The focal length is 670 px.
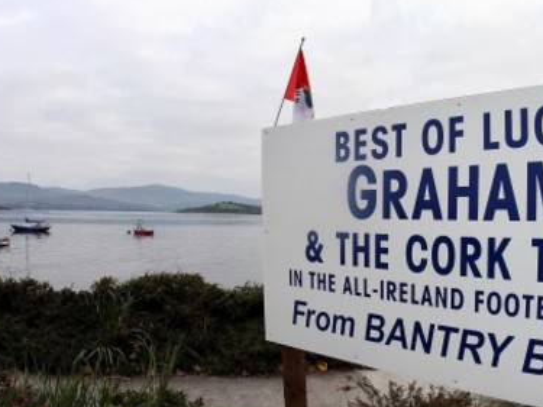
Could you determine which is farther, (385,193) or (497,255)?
(385,193)

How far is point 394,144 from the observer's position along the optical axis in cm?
378

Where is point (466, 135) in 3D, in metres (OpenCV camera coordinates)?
(1.00, -0.35, 3.39)

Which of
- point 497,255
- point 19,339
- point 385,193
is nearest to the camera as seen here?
point 497,255

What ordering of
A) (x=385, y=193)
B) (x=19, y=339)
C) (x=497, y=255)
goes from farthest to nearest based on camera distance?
(x=19, y=339)
(x=385, y=193)
(x=497, y=255)

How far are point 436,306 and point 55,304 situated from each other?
647cm

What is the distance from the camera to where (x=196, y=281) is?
374 inches

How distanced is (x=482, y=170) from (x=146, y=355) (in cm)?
567

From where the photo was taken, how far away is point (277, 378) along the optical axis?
7.79 meters

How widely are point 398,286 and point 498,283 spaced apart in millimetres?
640

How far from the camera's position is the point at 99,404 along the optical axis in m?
4.12

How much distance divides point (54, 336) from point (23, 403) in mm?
4610

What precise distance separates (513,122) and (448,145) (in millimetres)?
398

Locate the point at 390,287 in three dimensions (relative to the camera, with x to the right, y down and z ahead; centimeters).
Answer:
(67, 47, 374)

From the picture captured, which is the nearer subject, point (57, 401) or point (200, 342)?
point (57, 401)

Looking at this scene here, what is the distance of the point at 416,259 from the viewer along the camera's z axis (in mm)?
3605

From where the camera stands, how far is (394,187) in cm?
375

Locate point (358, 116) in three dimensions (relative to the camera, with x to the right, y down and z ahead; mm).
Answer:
(526, -525, 4038)

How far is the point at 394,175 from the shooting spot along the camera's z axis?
376cm

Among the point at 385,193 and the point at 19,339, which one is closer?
the point at 385,193

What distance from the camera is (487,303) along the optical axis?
324 centimetres

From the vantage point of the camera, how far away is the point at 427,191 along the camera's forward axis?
3561 mm

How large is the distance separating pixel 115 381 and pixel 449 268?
96.4 inches
